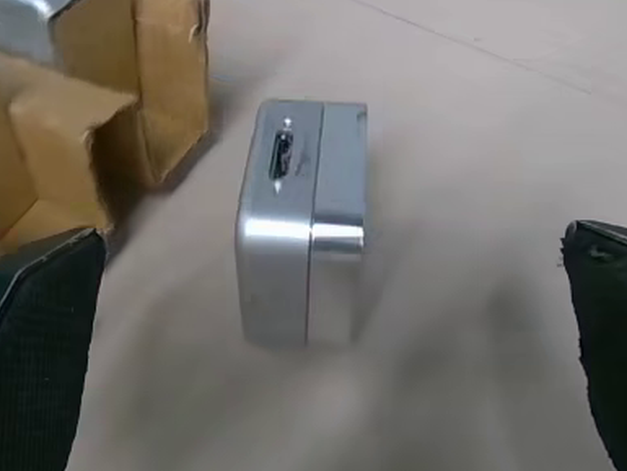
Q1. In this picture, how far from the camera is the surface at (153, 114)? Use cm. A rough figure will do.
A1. 16 cm

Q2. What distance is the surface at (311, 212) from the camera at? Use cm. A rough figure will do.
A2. 11 cm

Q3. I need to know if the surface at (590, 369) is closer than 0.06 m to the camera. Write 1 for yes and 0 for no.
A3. 0

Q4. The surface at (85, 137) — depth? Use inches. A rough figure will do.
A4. 5 in

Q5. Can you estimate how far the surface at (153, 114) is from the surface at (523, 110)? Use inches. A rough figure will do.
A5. 4 in

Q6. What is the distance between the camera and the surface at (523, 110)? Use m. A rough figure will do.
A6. 0.18 m

